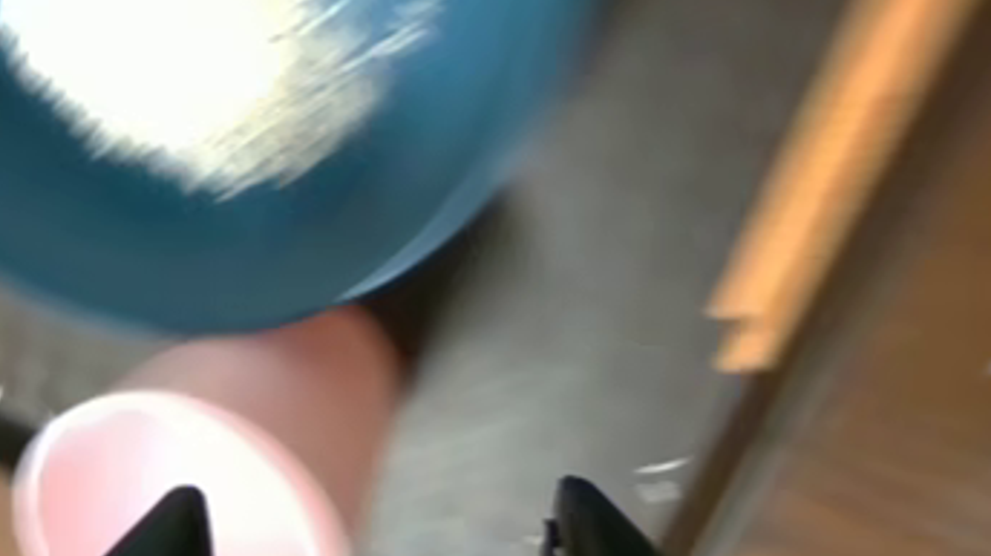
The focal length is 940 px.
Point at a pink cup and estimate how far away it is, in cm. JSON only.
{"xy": [246, 416], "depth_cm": 20.2}
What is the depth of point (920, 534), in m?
0.239
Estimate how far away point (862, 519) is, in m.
0.243
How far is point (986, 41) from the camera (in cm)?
20.1
